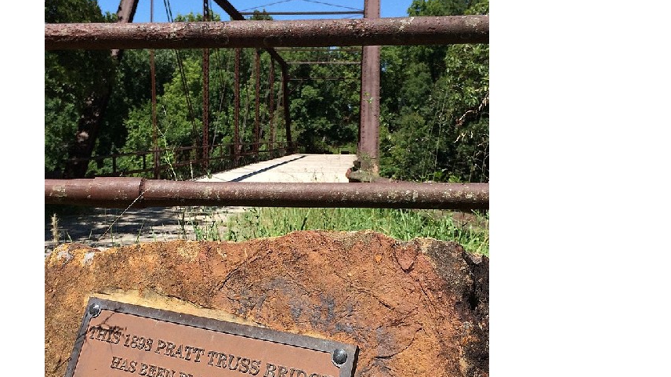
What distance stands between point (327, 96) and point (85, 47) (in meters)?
30.3

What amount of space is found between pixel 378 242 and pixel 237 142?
11677 millimetres

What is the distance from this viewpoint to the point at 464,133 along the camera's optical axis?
3.53 meters

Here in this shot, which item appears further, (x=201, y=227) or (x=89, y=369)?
(x=201, y=227)

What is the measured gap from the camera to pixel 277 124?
24.5 meters

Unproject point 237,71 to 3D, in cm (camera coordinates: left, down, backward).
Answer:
(210, -251, -1343)

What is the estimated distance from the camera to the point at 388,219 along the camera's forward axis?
3.79 m

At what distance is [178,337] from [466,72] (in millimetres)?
6597

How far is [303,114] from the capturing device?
31.8 metres

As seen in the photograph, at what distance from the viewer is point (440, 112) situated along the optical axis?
141 inches

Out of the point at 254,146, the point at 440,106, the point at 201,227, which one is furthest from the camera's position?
the point at 254,146

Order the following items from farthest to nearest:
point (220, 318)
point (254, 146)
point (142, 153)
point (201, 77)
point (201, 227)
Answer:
point (201, 77)
point (254, 146)
point (142, 153)
point (201, 227)
point (220, 318)

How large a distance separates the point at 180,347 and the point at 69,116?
2383 centimetres

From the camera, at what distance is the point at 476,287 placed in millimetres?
1843

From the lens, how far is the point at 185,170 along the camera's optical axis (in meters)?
9.18

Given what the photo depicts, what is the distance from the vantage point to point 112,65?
24.5 ft

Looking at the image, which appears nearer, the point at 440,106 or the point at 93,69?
the point at 440,106

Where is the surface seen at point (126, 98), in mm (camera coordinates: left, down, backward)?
(8050, -3506, -23610)

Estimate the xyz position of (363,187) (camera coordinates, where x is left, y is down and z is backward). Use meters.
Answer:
(-0.09, 0.00, -2.04)

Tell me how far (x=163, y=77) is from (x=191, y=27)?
28.9 m

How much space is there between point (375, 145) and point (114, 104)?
1887 cm

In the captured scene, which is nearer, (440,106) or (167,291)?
(167,291)

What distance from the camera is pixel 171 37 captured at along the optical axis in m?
2.09
